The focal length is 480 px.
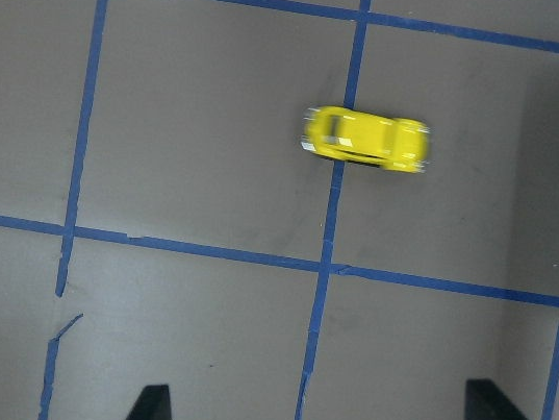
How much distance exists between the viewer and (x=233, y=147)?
46.0 centimetres

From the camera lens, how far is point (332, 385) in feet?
1.533

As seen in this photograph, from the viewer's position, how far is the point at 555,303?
0.464 metres

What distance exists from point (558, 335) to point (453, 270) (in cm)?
12.2

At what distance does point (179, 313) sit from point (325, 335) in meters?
0.143

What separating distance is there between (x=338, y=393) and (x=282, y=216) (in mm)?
182

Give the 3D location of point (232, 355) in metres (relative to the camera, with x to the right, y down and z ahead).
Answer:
(-0.046, 0.142, 0.466)

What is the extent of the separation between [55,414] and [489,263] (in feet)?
1.468

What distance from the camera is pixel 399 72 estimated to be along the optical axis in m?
0.458

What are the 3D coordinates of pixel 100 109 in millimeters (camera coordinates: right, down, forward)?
(-170, -95, 459)

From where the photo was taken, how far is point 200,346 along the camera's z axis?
0.466m

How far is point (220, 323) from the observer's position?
46.5 centimetres

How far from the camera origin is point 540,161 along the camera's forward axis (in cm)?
45.9

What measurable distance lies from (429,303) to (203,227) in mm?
230

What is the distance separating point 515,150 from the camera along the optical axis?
1.506 ft

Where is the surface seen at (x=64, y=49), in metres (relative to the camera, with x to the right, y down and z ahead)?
(-0.204, -0.152, 0.457)

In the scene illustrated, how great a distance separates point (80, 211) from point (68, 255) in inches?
1.77

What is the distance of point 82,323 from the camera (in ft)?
1.528
